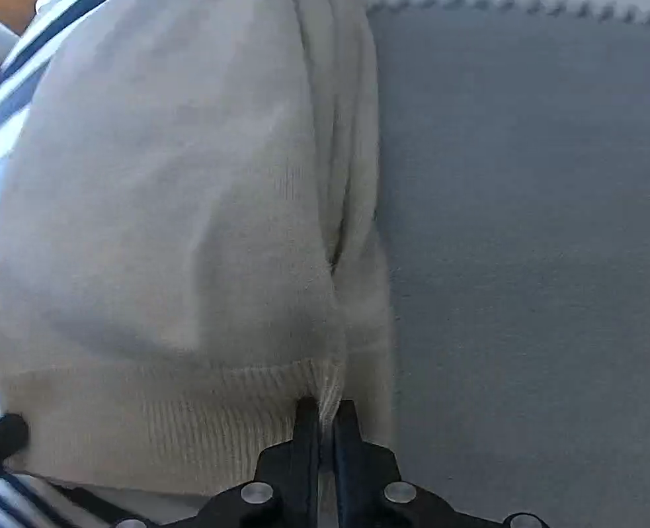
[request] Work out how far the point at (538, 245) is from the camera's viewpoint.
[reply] The camera sees the point at (538, 245) at a depth of 120 mm.
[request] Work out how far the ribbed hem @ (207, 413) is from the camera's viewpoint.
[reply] The camera sees the ribbed hem @ (207, 413) at a depth of 123 mm.
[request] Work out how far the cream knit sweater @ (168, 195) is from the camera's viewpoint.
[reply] The camera sees the cream knit sweater @ (168, 195) at a depth of 138 mm.
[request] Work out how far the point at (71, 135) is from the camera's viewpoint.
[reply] The camera sees the point at (71, 135) at a depth of 172 mm.
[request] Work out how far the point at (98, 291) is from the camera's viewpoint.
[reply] The camera sees the point at (98, 291) at a depth of 136 mm.
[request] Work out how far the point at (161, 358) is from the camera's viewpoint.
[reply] The camera sees the point at (161, 358) at a depth of 127 mm.
